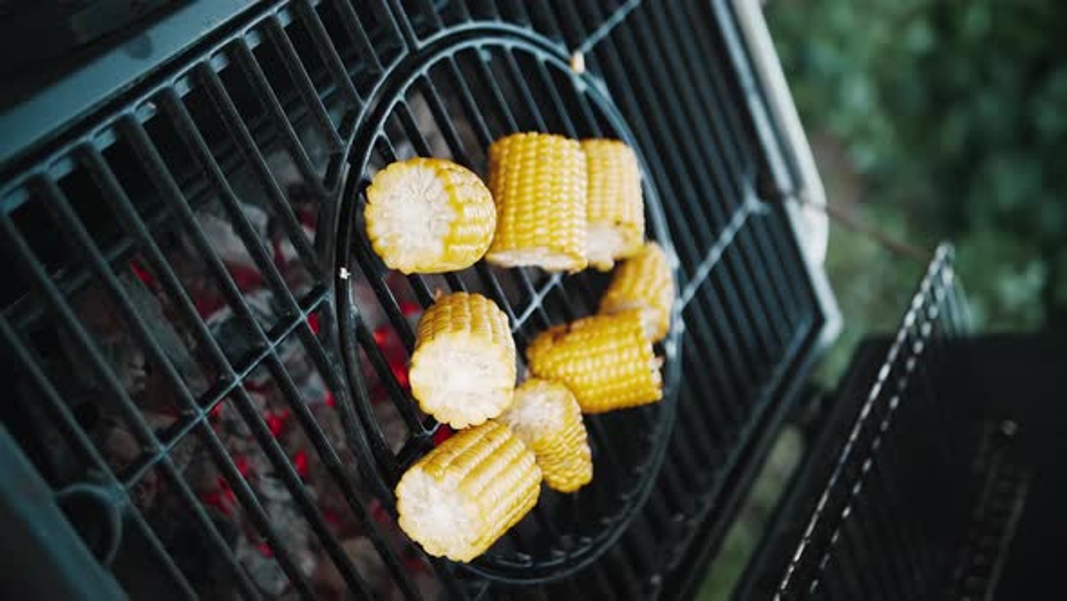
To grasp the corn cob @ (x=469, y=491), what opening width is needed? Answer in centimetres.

about 5.0 cm

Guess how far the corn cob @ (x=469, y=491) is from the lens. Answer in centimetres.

about 67.3 cm

